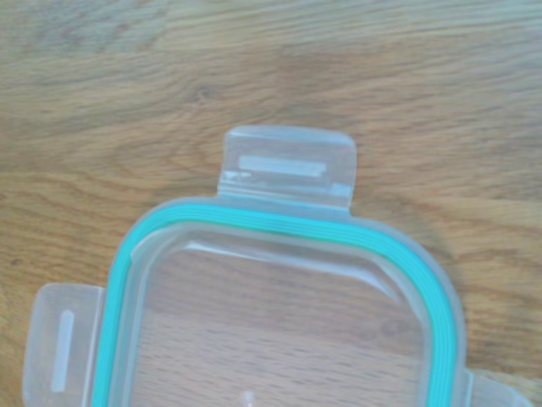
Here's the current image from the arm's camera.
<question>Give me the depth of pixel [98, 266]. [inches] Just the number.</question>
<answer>8.0</answer>
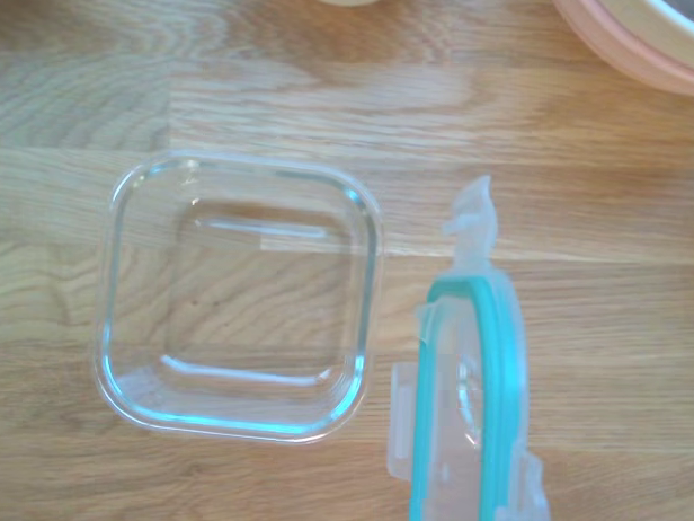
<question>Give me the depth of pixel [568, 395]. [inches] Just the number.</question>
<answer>14.2</answer>
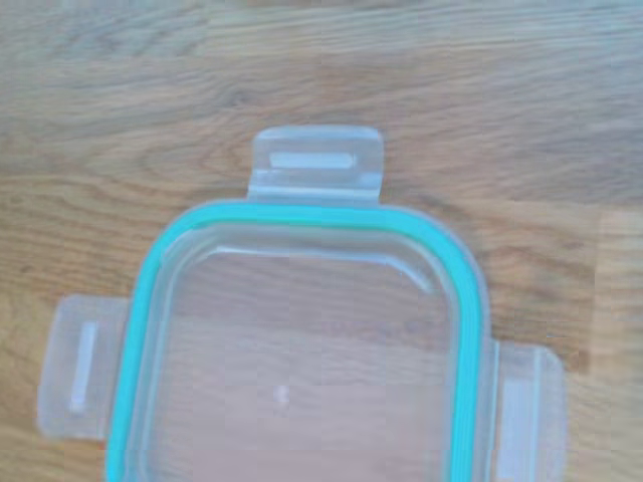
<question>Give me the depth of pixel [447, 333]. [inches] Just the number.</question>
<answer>7.5</answer>
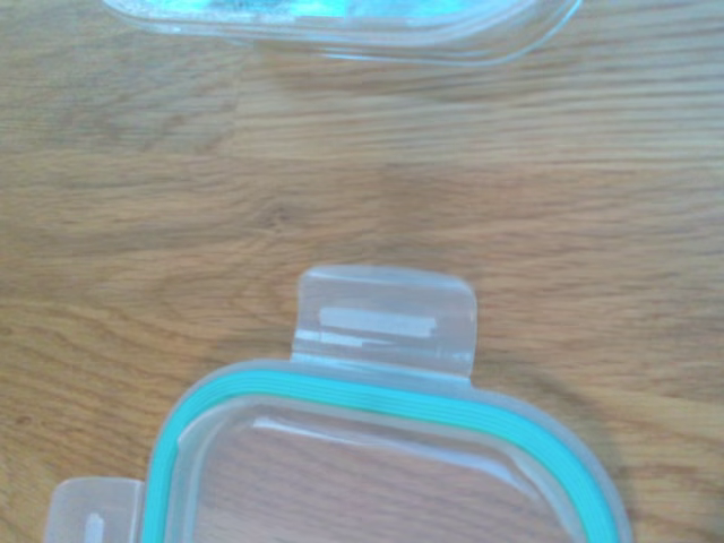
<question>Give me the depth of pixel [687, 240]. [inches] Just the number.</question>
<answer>5.9</answer>
